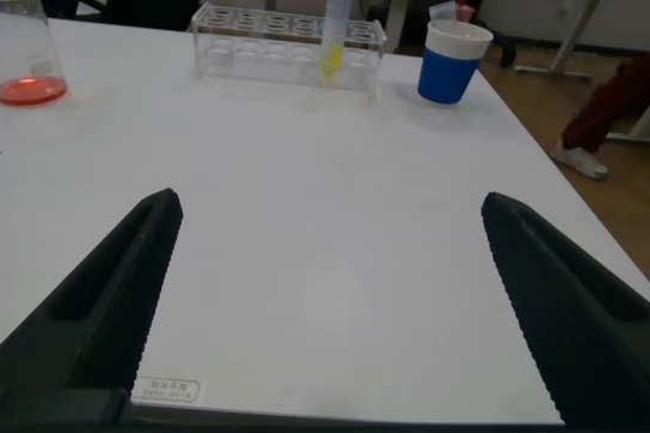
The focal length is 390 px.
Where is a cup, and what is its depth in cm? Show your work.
Location: (456, 40)
Edges: (447, 103), (461, 22)
Size in the image = sqrt((461 - 447)^2 + (103 - 22)^2) = 82 px
Actual size: about 10.1 cm
Depth = focal length * actual size / size in the image = 390 * 10.1 / 82 = 48.0 cm
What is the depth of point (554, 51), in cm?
321.4
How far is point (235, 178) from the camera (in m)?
0.361
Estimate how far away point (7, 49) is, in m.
0.378
